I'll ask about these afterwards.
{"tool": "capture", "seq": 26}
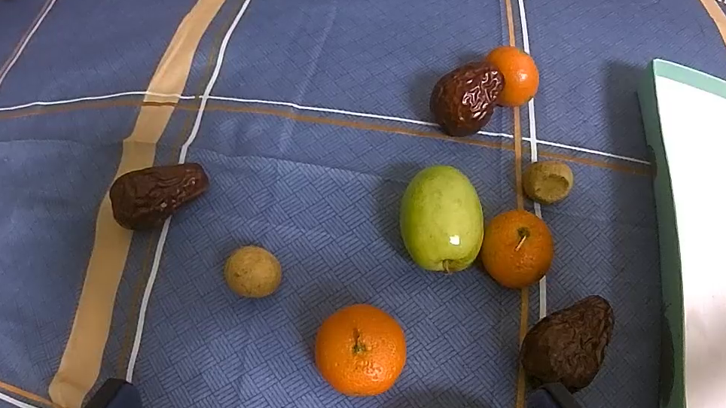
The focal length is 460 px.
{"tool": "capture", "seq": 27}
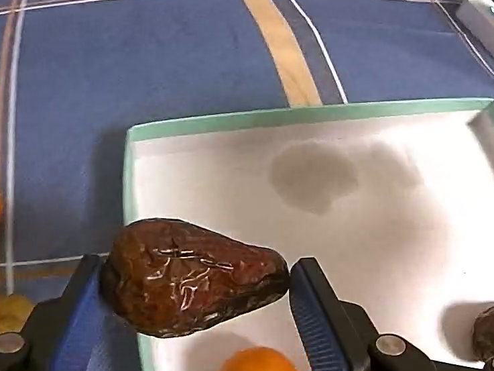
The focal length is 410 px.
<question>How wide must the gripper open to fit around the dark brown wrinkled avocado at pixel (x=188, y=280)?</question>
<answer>About 1.2 inches.</answer>
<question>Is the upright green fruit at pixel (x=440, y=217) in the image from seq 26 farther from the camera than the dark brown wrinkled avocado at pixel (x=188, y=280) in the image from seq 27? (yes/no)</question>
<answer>Yes.</answer>
